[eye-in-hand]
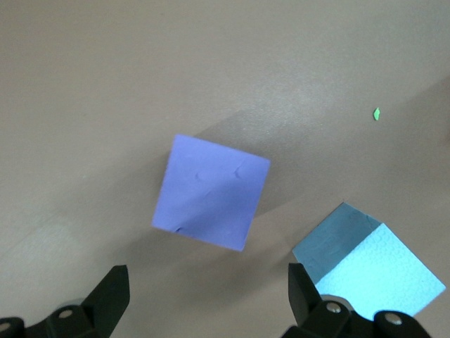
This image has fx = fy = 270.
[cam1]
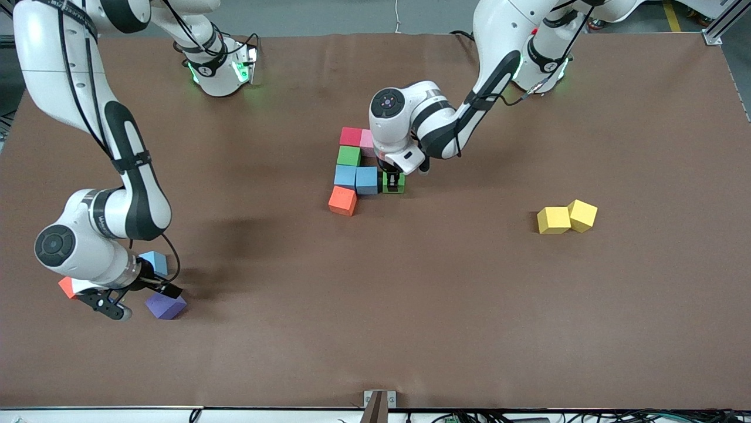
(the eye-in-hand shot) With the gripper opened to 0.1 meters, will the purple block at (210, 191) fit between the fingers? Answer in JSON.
{"result": true}
